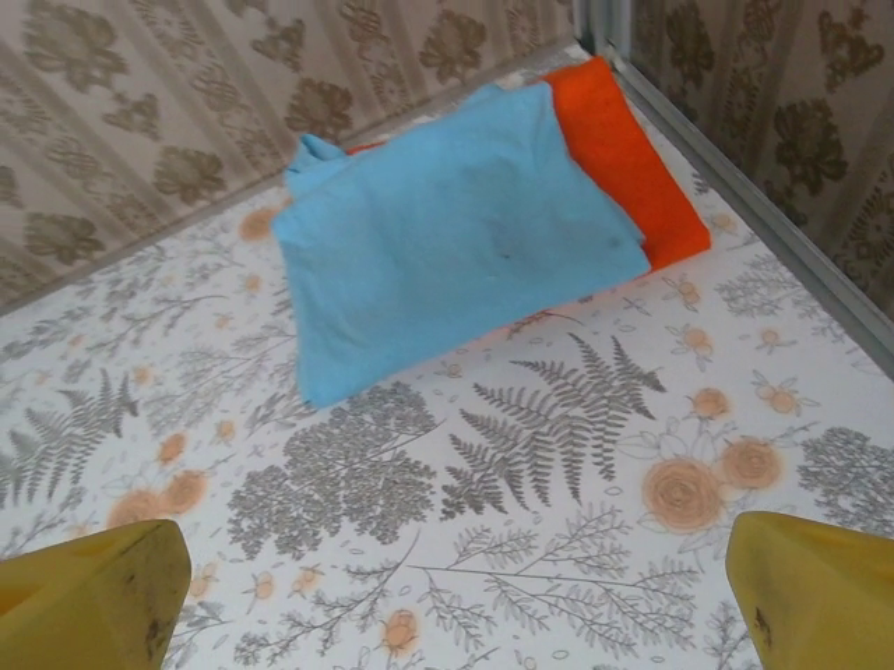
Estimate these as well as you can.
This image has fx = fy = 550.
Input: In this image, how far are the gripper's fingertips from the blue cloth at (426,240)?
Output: 30.1 centimetres.
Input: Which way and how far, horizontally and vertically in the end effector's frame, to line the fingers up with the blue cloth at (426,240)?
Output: Left 1.6 centimetres, down 2.9 centimetres.
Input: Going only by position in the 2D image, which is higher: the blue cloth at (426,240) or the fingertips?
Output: The blue cloth at (426,240).
